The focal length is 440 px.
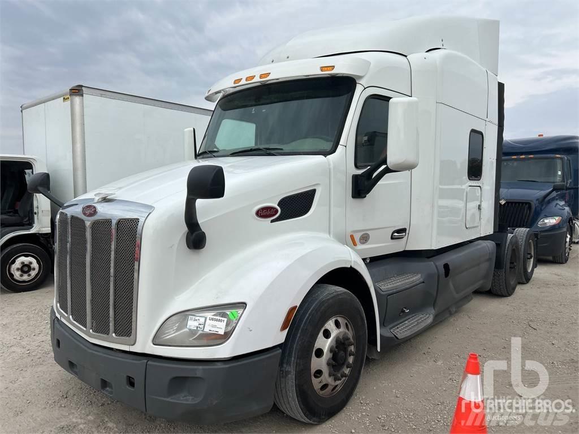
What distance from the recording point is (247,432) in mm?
3031

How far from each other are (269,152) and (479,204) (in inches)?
128

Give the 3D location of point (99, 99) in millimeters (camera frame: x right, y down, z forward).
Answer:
(-3095, -1923, 7105)

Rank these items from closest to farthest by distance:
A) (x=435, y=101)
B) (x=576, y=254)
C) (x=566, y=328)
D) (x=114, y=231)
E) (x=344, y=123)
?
1. (x=114, y=231)
2. (x=344, y=123)
3. (x=435, y=101)
4. (x=566, y=328)
5. (x=576, y=254)

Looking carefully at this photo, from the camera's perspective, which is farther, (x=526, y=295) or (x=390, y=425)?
(x=526, y=295)

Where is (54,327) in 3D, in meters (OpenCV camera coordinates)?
(-1.74, 0.82, 3.22)

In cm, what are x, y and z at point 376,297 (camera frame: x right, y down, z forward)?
(74, 69, 372)

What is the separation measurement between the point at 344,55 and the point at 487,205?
127 inches

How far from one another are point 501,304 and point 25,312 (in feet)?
21.9

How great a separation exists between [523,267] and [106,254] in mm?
6917

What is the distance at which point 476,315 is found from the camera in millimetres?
5852

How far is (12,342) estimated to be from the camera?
4.74 m

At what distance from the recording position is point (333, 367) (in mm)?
3125

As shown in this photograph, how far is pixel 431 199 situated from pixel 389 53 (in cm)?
151

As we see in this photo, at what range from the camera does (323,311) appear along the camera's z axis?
2990 millimetres

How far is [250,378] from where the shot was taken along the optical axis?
2.60 m

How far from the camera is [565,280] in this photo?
7941 millimetres

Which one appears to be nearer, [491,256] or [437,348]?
[437,348]

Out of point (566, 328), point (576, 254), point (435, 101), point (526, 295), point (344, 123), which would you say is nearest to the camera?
point (344, 123)

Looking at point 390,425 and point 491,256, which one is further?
point 491,256

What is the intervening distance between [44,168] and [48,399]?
16.7 feet

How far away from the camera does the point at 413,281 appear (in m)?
4.22

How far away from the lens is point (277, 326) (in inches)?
106
